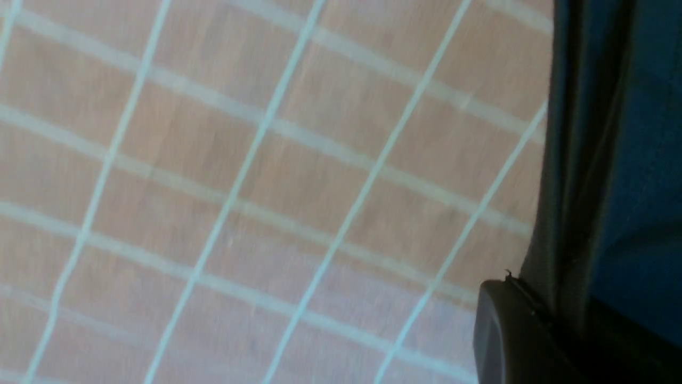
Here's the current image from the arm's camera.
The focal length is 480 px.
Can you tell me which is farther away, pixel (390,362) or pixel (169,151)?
My answer is pixel (390,362).
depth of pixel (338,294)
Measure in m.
Roughly 0.211 m.
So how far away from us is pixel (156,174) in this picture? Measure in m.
0.191 m or so.
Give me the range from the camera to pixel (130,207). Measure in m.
Around 0.195 m.
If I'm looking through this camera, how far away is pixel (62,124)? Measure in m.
I'd estimate 0.183 m.
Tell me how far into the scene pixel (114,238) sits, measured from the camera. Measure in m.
Somewhere near 0.199 m.
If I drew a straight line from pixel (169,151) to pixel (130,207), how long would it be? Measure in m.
0.029 m or so.
